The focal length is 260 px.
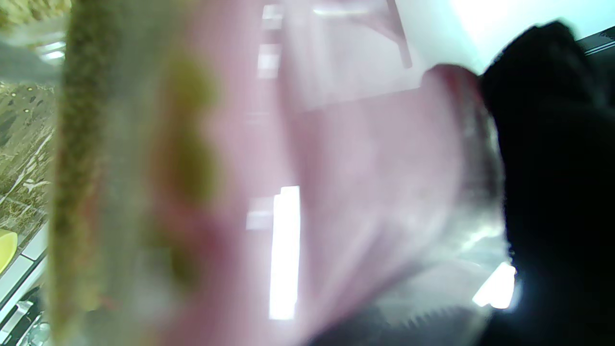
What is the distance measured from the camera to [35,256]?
1.540 ft

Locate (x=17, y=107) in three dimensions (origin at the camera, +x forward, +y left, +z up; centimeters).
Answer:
(19.5, 21.4, 4.8)

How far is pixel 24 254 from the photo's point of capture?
1.512 ft

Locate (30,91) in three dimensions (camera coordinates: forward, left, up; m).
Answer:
(0.196, 0.205, 0.062)

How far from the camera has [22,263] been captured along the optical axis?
0.459 m

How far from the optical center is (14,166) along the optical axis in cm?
23.9

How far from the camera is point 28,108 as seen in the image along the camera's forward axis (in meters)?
0.207

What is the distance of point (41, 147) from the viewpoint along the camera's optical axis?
26.1 cm

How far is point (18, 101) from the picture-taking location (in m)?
0.191

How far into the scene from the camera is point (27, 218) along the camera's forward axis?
336 millimetres

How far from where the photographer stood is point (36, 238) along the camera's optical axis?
1.538ft
